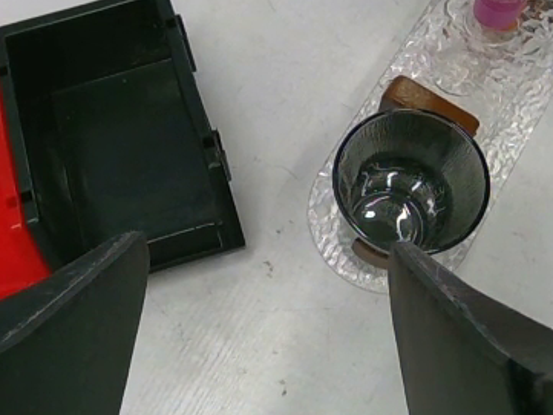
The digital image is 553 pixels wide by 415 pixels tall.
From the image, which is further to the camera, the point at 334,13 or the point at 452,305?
the point at 334,13

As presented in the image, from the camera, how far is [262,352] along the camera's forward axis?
0.402 metres

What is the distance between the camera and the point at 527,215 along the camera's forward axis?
42.3cm

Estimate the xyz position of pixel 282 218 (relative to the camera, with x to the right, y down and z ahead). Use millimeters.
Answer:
(5, 7, 429)

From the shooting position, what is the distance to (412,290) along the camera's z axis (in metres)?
0.121

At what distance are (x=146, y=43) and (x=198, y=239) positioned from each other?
0.159 metres

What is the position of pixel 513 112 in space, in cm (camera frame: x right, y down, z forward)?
(17.8, -7.1, 44.5)

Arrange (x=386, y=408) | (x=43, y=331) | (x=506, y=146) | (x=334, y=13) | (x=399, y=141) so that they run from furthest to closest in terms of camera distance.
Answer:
(x=334, y=13), (x=506, y=146), (x=386, y=408), (x=399, y=141), (x=43, y=331)

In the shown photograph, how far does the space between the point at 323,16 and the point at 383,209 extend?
0.603 feet

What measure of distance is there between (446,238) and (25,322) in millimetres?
277

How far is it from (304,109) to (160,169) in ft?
0.381

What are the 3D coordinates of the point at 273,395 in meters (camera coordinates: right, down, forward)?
(-0.002, 0.121, 0.394)

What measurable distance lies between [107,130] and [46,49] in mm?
72

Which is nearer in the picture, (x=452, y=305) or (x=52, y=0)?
(x=452, y=305)

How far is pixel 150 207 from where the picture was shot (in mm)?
433

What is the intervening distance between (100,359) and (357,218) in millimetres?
287

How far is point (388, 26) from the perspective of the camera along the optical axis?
472 millimetres

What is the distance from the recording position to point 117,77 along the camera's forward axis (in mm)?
463

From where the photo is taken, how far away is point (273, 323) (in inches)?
16.05

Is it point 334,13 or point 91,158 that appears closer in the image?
point 91,158

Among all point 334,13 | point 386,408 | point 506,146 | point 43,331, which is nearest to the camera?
point 43,331

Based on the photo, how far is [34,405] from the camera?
3.48 inches

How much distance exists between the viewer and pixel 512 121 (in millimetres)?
443
